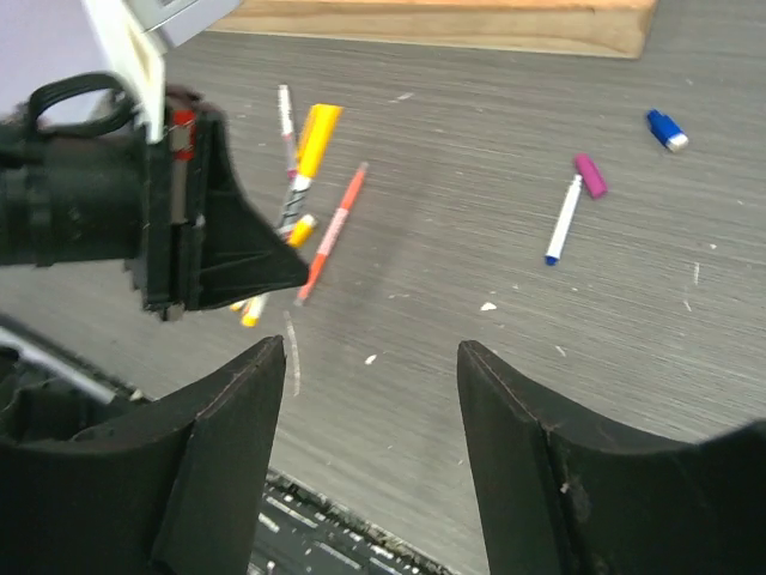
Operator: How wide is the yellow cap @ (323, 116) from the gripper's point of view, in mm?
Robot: roughly 16 mm
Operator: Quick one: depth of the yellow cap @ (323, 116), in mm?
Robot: roughly 256 mm
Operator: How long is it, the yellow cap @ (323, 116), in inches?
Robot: roughly 1.6 in
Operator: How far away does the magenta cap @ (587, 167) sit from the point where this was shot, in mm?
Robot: roughly 388 mm
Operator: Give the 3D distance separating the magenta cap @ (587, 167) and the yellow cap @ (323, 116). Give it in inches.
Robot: roughly 9.5 in
